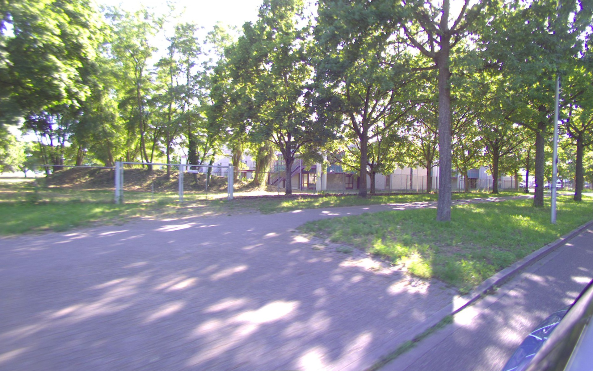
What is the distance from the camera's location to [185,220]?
9288mm

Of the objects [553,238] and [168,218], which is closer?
[553,238]

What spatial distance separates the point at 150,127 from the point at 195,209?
2381 cm

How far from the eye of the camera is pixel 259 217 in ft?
33.8

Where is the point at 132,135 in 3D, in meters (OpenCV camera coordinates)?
(-16.57, -4.65, 31.67)

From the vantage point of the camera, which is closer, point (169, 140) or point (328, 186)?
point (169, 140)

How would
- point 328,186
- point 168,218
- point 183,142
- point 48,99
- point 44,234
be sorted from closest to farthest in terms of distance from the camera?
point 44,234
point 168,218
point 48,99
point 183,142
point 328,186

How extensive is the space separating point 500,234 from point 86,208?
12516 mm

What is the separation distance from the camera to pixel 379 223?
8252mm

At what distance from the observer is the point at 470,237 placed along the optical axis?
7.15m

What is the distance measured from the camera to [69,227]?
7653 millimetres

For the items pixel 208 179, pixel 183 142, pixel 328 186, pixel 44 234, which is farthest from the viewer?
pixel 328 186

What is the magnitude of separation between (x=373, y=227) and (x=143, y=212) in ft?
25.3

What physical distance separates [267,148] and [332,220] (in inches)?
1064

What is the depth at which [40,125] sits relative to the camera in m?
31.5

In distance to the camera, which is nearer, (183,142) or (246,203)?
(246,203)

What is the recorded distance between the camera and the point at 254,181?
35500 mm

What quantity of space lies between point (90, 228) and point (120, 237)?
4.89 ft

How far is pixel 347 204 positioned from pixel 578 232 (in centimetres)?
814

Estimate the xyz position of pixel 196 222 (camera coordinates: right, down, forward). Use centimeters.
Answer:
(-280, 114, 898)

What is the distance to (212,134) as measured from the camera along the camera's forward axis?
18.5 metres

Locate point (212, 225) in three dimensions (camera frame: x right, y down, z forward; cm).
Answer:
(-222, 116, 855)

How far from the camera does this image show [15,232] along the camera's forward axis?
6.97 m
